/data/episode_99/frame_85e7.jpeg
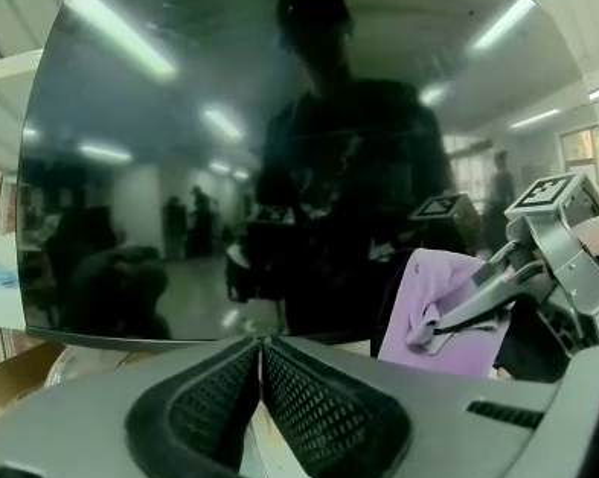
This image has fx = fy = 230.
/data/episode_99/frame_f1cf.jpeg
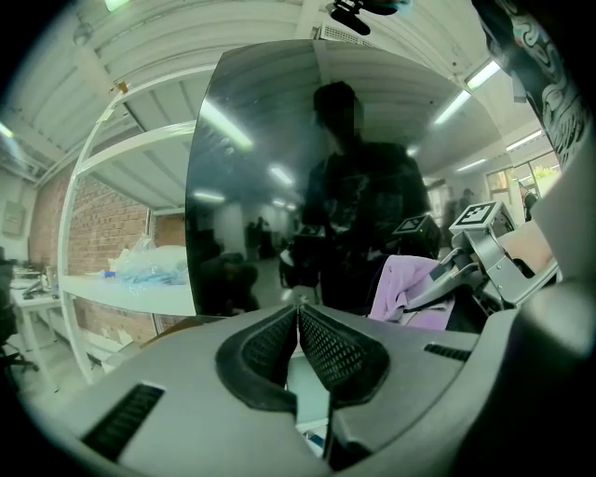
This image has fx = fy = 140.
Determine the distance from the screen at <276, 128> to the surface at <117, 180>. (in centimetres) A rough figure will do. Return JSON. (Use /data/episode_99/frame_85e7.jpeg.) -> {"value_cm": 16}
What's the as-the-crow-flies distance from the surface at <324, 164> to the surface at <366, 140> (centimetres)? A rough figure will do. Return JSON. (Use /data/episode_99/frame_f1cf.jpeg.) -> {"value_cm": 9}
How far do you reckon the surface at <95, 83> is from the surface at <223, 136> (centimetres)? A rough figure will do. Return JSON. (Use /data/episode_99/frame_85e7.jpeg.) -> {"value_cm": 18}
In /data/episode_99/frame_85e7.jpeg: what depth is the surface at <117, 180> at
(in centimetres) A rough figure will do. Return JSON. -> {"value_cm": 17}
